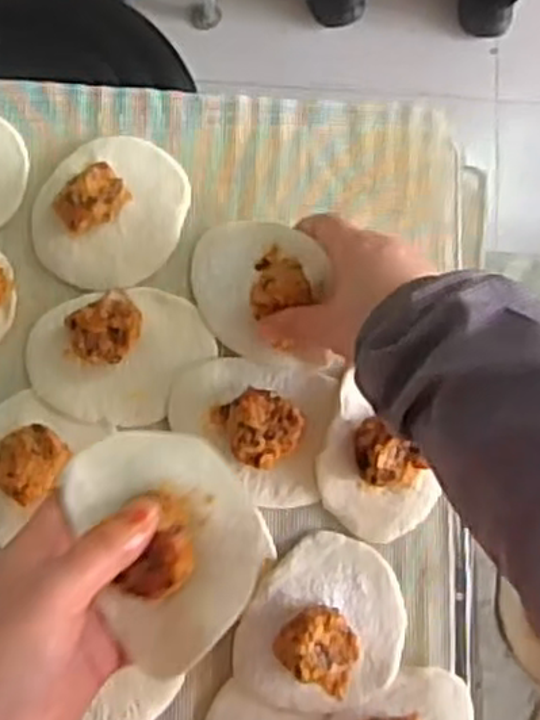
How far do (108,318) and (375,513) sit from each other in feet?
0.650

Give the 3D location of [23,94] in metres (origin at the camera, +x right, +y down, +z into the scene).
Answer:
(-0.159, -0.170, 0.590)

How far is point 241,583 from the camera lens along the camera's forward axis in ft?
1.297

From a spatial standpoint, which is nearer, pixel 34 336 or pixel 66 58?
pixel 34 336

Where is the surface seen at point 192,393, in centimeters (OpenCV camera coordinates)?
(-4.8, 2.1, 55.2)

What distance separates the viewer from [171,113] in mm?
600

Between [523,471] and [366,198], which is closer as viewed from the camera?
[523,471]

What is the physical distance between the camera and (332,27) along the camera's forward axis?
1.601 m

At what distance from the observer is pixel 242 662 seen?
524mm

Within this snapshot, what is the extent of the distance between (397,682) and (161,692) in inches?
5.48

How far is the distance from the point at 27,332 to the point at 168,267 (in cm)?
9.6

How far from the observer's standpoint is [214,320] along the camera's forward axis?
0.567m

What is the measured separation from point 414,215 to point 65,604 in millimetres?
373

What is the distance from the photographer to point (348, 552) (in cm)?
54.4

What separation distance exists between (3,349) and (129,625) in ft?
0.731

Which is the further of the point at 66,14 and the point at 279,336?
the point at 66,14

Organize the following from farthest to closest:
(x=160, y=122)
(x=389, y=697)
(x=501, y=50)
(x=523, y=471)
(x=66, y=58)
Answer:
(x=501, y=50)
(x=66, y=58)
(x=160, y=122)
(x=389, y=697)
(x=523, y=471)

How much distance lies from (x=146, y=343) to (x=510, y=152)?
1.255 m

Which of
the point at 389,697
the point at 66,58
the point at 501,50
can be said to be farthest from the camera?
the point at 501,50

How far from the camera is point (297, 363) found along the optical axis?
0.571 metres

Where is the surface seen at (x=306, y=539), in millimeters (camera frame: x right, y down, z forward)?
(21, 108, 543)

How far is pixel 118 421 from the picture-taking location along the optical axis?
546mm

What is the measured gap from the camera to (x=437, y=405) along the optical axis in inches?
17.14
